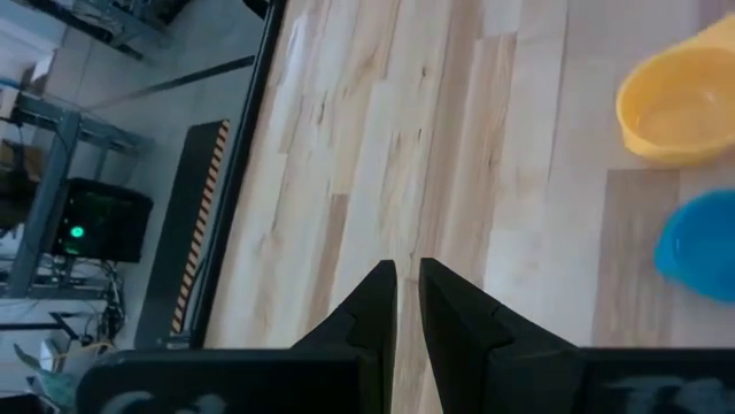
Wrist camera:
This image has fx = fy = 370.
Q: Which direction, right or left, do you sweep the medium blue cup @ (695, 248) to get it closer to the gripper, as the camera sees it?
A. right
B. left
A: B
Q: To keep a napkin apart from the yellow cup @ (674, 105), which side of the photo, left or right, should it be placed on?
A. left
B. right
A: A
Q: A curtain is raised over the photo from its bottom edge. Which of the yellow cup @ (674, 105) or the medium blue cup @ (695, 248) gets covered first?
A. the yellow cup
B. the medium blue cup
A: B
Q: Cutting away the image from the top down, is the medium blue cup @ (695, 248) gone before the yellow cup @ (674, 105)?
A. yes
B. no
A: B
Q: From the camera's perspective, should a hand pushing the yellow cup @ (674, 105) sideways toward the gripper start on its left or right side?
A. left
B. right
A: B
